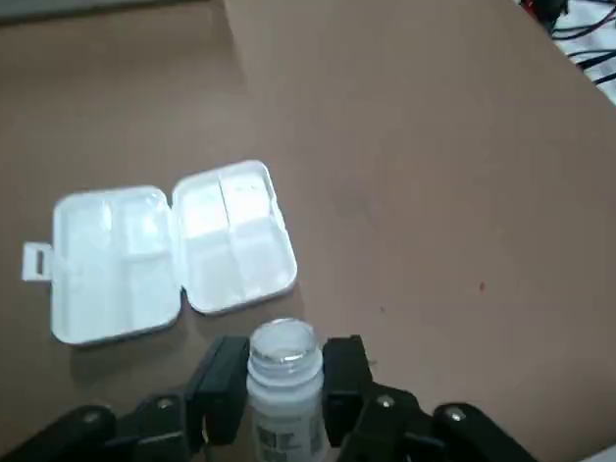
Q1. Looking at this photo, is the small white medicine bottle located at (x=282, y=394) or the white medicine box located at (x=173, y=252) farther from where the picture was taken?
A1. white medicine box

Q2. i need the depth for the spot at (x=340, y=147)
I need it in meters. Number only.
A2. 0.335

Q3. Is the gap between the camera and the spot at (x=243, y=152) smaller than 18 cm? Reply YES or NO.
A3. NO

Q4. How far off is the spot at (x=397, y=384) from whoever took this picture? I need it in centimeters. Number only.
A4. 24.2

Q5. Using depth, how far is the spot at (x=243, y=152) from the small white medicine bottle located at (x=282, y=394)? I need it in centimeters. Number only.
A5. 24.5

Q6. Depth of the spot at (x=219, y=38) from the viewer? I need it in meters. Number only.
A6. 0.401

